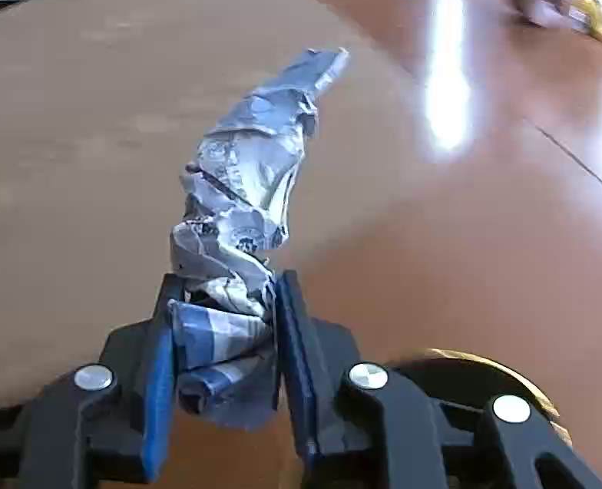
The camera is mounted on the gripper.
[request] Let me know the depth of the crumpled blue-and-white wrapper near (243, 194). Give it in mm. Roughly is fine. Tell me briefly.
[reply] About 130 mm from the camera.
[request] For the spot at (229, 364) and the spot at (418, 153), which is farther from the camera? Tell me briefly.
[reply] My answer is the spot at (418, 153).
[request] the spot at (273, 109) or the spot at (137, 337) nearer to camera
Tell me briefly.
[reply] The spot at (137, 337), I think.
[request] Could you estimate how far the spot at (68, 46) is from the camera in mm? Roughly is fine. Tell me briefly.
[reply] 404 mm from the camera.
[request] Find how much deeper the spot at (295, 337) is than the spot at (110, 397) in this image. Give it in mm. Roughly is fine. Tell me briefly.
[reply] Something like 22 mm.
[request] What's the as-the-crow-flies distance from the crumpled blue-and-white wrapper near (243, 194) to the spot at (229, 364) in mm? Roughly is fine. Tell me briefly.
[reply] About 48 mm, straight-line.
